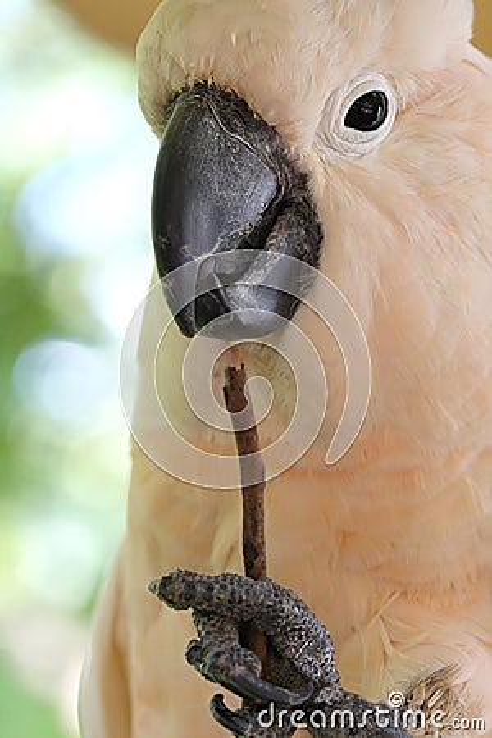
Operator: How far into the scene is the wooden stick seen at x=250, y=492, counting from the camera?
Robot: 13.8 inches
